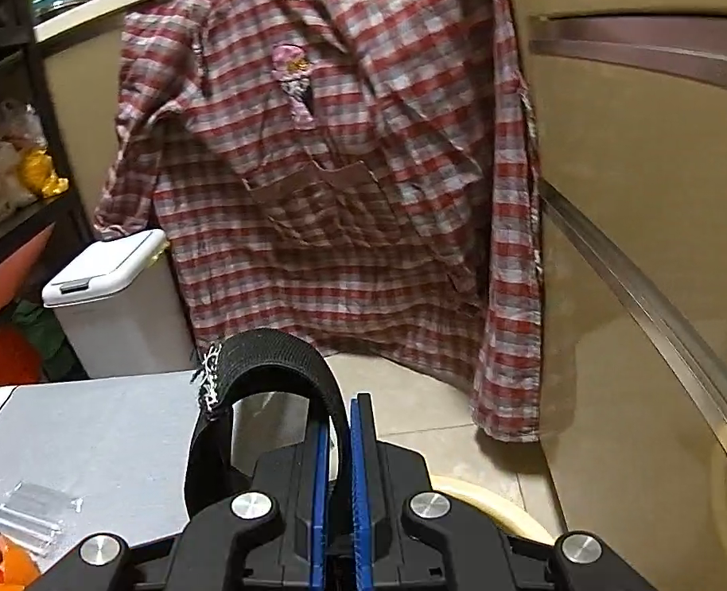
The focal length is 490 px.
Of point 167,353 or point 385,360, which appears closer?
point 167,353

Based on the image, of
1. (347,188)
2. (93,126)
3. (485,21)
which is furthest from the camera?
(93,126)

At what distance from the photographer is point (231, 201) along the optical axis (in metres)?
0.93

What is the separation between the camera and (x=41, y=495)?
0.37 m

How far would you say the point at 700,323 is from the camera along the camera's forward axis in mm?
230

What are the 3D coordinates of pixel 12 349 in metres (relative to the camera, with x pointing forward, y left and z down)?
(0.739, 0.654, 0.103)

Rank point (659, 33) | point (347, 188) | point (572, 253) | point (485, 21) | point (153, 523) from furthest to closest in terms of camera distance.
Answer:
point (347, 188) > point (485, 21) > point (572, 253) > point (153, 523) > point (659, 33)

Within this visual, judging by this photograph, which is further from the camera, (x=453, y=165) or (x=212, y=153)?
(x=212, y=153)

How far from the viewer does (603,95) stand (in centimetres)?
30.8

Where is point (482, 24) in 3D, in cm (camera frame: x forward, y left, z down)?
(50.6, -14.5, -32.1)

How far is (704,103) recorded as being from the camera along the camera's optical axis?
190mm

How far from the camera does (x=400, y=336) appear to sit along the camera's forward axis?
949 millimetres

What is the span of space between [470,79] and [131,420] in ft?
1.78

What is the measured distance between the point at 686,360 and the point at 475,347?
0.56 meters

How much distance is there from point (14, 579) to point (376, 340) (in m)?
0.79

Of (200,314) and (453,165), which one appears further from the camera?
(200,314)

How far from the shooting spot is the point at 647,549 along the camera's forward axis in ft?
0.96

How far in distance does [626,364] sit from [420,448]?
508mm

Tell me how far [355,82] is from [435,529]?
0.69m

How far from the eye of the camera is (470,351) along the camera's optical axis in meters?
0.82

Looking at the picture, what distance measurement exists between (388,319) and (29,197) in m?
0.79

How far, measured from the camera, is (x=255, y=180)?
2.811 feet

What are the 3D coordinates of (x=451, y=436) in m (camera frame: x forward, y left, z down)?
(0.797, -0.150, 0.238)
